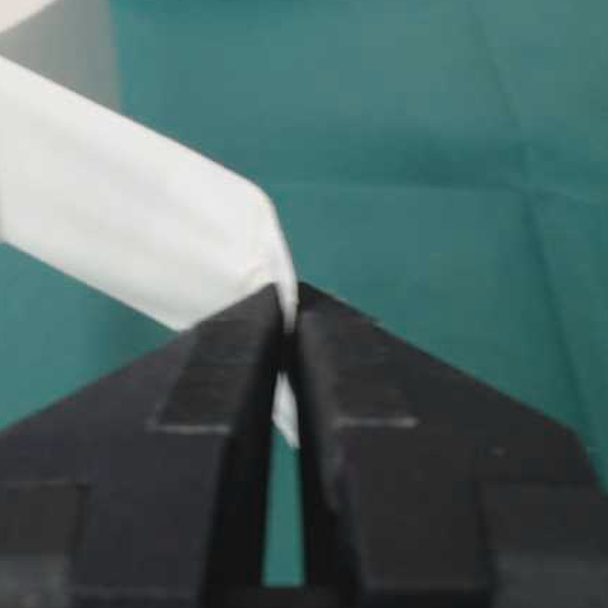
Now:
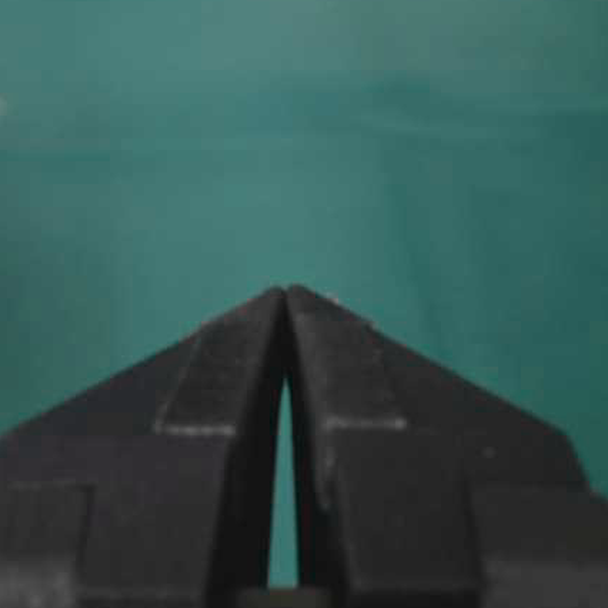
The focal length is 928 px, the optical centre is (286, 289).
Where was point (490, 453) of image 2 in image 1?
on the gripper
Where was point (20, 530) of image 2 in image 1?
on the gripper
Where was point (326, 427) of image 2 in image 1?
on the gripper
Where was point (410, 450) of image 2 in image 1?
on the gripper
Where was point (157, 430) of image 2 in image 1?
on the gripper
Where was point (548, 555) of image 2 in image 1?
on the gripper
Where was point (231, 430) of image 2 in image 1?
on the gripper
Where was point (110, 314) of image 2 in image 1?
hidden
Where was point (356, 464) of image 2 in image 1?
on the gripper
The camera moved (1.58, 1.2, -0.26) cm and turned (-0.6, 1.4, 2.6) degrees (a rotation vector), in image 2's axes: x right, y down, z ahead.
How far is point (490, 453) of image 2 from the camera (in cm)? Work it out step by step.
Match in image 1: it moves with the camera, so can't triangulate
Estimated depth ≈ 8.4 cm
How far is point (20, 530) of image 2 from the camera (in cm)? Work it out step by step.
Match in image 1: it moves with the camera, so can't triangulate
Estimated depth ≈ 7.7 cm
